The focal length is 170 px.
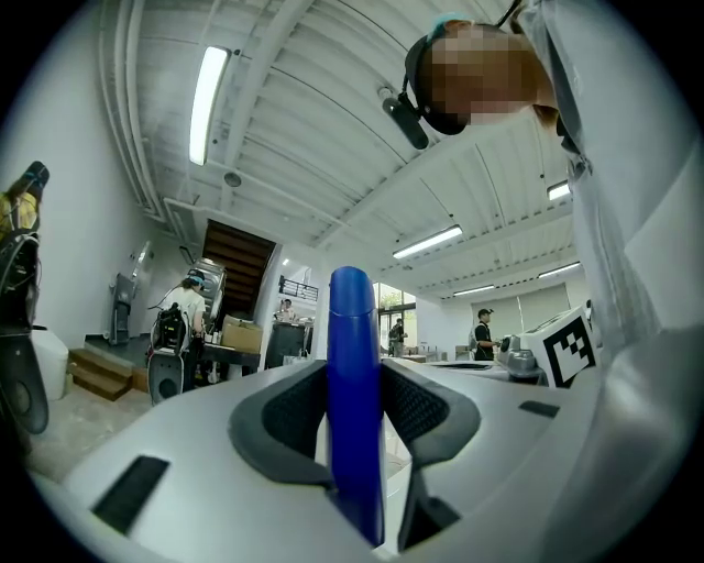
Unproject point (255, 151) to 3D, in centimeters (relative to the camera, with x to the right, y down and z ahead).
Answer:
(-106.1, -141.7, 140.6)

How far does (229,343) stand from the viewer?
70.09 inches

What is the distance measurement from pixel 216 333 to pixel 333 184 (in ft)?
7.81

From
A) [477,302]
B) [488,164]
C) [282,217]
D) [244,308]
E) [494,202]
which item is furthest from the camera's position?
[477,302]

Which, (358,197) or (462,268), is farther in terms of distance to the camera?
(462,268)

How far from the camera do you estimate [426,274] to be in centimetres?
416.6

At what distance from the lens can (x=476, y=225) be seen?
2246 mm

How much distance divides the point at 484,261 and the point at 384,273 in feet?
7.94

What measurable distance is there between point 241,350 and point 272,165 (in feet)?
7.76

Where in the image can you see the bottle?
(355, 407)

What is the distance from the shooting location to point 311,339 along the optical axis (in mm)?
2939

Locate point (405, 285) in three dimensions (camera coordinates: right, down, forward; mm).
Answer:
(1539, 183, 4627)

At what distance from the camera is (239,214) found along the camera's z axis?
2.29m

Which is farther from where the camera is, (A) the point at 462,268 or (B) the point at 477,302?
(B) the point at 477,302

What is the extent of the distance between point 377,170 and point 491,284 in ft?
14.11

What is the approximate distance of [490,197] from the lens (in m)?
1.70

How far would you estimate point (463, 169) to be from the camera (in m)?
1.45

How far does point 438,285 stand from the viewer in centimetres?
459.8
